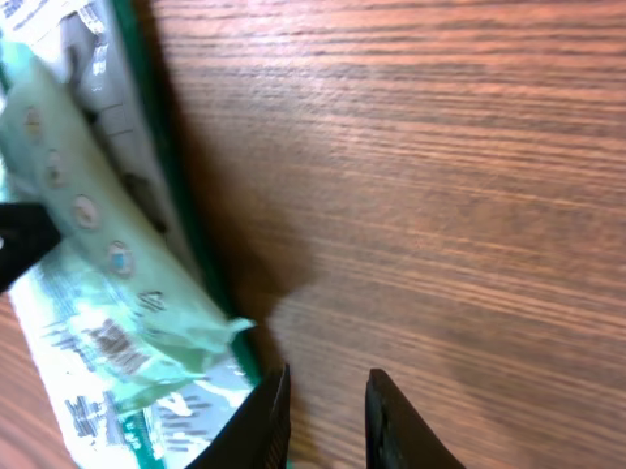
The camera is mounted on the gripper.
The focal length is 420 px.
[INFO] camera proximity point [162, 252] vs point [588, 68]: point [588, 68]
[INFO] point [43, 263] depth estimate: 17.5 centimetres
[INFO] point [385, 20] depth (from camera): 11.7 centimetres
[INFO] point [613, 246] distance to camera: 10.3 centimetres
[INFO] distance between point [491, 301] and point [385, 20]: 8.5 centimetres
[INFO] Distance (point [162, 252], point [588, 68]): 13.6 centimetres
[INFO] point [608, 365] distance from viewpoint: 11.0 centimetres
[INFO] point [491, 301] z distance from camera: 12.1 centimetres
